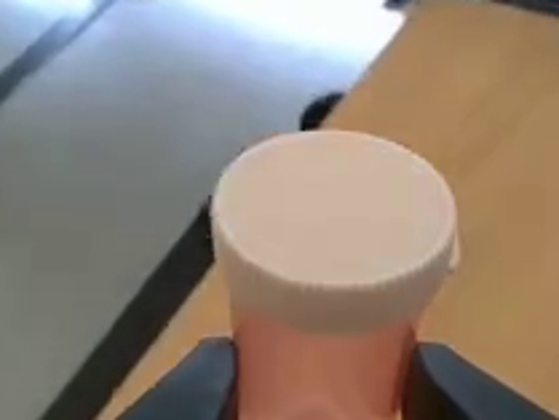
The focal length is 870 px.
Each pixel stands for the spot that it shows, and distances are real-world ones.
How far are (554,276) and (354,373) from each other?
20.7 centimetres

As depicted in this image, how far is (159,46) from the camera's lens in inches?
80.21

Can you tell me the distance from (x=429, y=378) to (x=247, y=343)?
0.023m

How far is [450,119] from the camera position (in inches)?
13.80

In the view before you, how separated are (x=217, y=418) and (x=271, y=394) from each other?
0.089 ft

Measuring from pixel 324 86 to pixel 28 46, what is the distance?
73.8cm

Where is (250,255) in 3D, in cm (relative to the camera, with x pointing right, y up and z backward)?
(-0.3, -0.5, -9.8)

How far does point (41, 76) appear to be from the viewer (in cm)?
199.7

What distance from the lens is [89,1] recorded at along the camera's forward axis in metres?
2.191

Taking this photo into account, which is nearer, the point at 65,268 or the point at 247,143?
the point at 65,268

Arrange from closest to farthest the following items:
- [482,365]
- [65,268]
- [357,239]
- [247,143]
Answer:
1. [357,239]
2. [482,365]
3. [65,268]
4. [247,143]

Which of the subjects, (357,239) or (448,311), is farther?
(448,311)

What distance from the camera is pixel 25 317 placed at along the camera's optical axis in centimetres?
151.5

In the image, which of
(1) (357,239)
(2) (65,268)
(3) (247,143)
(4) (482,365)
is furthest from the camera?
(3) (247,143)

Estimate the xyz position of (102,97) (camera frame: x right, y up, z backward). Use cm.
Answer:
(-39.6, 24.9, -192.7)

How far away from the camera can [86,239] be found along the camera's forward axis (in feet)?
5.361

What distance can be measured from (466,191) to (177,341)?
12.0 centimetres

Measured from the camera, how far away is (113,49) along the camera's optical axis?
2.043 m

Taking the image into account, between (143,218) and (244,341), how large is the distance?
5.183ft

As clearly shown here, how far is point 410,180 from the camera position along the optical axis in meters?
0.108

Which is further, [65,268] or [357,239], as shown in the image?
[65,268]

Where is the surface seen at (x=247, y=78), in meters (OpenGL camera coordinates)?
(-0.074, 0.290, -1.935)

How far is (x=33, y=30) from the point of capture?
2.127m
